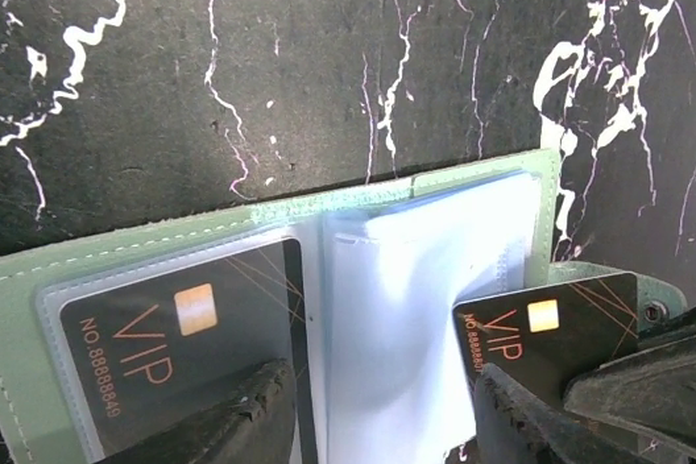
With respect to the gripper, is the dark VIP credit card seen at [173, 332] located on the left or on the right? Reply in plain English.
Measured against the claw, the dark VIP credit card seen at [173, 332] lies left.
